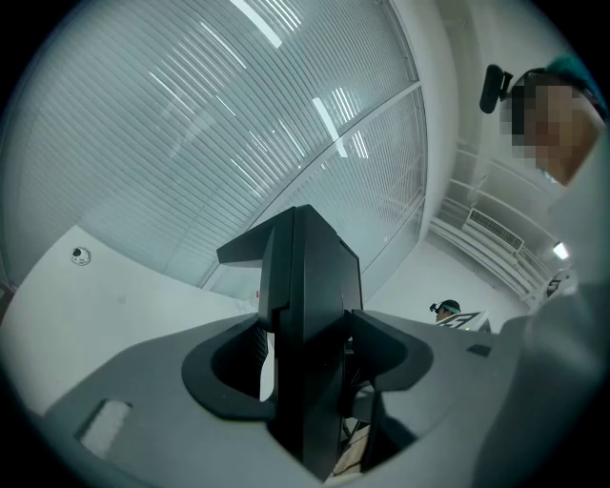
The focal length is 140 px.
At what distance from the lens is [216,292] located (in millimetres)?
561

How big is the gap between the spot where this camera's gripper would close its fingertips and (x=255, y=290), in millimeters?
656

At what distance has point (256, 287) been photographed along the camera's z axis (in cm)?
67.7

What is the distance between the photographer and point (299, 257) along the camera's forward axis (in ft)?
0.313

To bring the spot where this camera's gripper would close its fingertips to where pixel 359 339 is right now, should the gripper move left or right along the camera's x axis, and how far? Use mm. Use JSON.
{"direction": "right", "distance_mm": 33}

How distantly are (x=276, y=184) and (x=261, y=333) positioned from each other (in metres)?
0.484

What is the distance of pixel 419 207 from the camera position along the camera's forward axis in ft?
4.384

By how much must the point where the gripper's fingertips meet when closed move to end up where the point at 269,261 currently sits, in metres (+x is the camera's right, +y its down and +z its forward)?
(-0.035, -0.040, -0.005)

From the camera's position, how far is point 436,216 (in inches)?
76.10

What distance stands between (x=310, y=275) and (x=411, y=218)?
167.5 cm

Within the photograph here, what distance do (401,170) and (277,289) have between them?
1.153 m

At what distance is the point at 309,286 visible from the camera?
92 millimetres

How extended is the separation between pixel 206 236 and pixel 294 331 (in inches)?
19.84

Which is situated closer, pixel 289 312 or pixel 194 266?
pixel 289 312

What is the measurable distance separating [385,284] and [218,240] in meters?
2.235

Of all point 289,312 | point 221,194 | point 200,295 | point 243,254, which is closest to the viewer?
point 289,312

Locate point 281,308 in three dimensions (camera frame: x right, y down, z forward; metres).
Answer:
(-0.016, 0.043, 0.089)

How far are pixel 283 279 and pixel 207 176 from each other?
0.440 m

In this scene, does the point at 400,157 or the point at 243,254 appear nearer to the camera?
the point at 243,254

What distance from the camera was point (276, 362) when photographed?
3.08 inches

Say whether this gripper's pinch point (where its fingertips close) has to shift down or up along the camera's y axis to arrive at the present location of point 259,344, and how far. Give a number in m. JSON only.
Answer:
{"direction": "down", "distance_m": 0.022}

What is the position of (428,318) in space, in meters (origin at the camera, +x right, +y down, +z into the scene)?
(1.724, 1.070, 1.525)

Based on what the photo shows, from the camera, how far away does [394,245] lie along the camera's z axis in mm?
1416

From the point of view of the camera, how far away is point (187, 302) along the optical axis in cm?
40.1

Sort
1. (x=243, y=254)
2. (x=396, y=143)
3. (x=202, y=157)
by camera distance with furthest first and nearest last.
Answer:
(x=396, y=143)
(x=202, y=157)
(x=243, y=254)

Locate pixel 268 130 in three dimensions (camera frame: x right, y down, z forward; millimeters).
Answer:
(-117, -351, 371)

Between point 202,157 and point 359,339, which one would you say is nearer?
point 359,339
